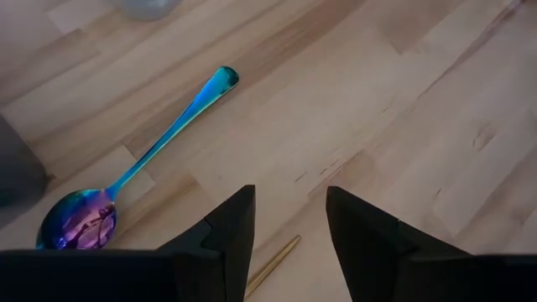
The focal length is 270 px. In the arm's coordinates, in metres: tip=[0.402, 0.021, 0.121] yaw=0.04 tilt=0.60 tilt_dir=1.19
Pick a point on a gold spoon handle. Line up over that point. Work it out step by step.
Gold spoon handle: pixel (273, 267)
Going straight down, the gripper lands at: (242, 204)
Gap right in the image: about 0.028 m
Gap up in the image: about -0.052 m
Image right, in the arm's axes = (cos(yaw), sin(yaw)) = (cos(0.04), sin(0.04)) = (0.999, 0.040)
Image up, in the arm's axes = (-sin(yaw), cos(yaw)) = (-0.040, 0.999)
Move = gap right * image right + gap up * image up = 0.028 * (0.999, 0.040) + (-0.052) * (-0.040, 0.999) = (0.030, -0.051) m
New position = tip + move = (0.402, 0.021) + (0.030, -0.051) = (0.432, -0.030) m
Length of the move = sqrt(0.030^2 + (-0.051)^2) = 0.059 m
Lined up before moving (within 0.02 m)? 0.059 >= 0.02, so no
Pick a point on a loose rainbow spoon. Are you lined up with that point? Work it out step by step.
Loose rainbow spoon: pixel (138, 164)
Going straight down, the gripper lands at: (242, 204)
Gap right in the image: about -0.082 m
Gap up in the image: about 0.030 m
Image right, in the arm's axes = (cos(yaw), sin(yaw)) = (cos(0.04), sin(0.04)) = (0.999, 0.040)
Image up, in the arm's axes = (-sin(yaw), cos(yaw)) = (-0.040, 0.999)
Move = gap right * image right + gap up * image up = -0.082 * (0.999, 0.040) + 0.030 * (-0.040, 0.999) = (-0.083, 0.027) m
New position = tip + move = (0.402, 0.021) + (-0.083, 0.027) = (0.319, 0.048) m
Length of the move = sqrt((-0.083)^2 + 0.027^2) = 0.087 m
Lined up (within 0.02 m)? 0.087 >= 0.02, so no
